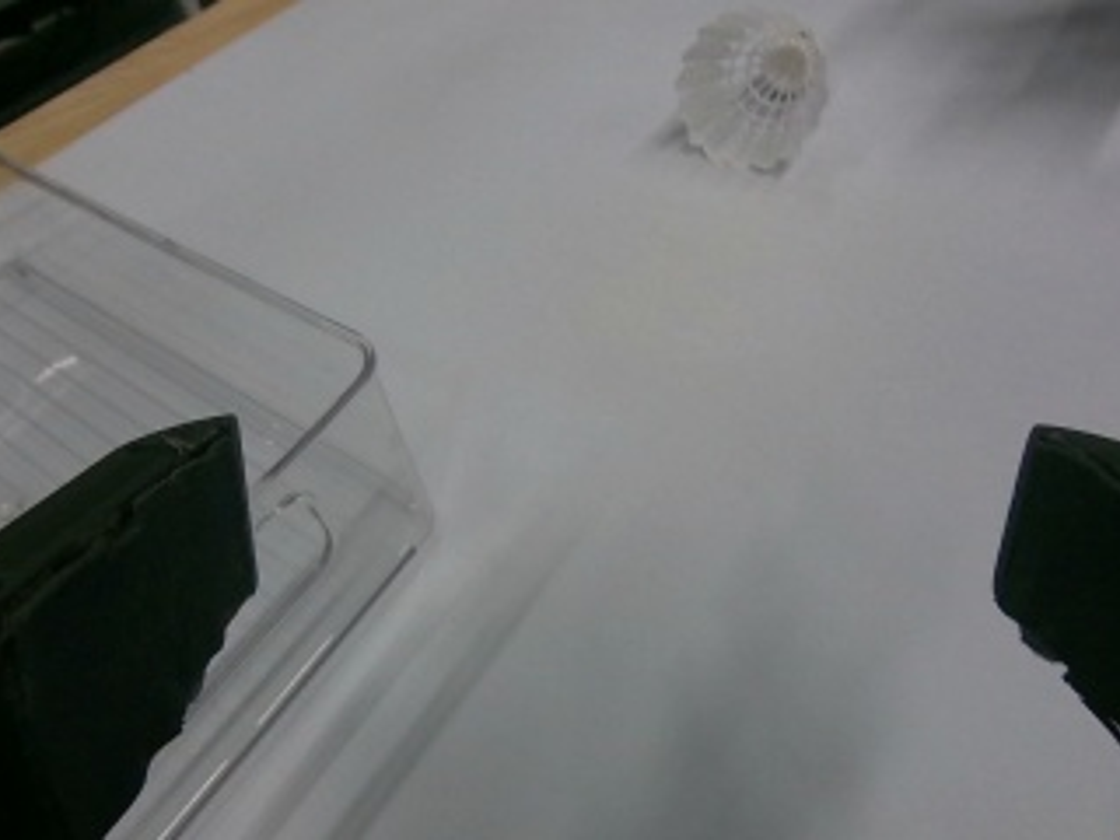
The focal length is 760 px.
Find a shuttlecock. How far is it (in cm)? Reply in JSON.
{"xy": [750, 82], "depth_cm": 32.2}
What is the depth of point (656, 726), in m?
0.198
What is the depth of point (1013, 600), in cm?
8.7
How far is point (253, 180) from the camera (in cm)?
35.4
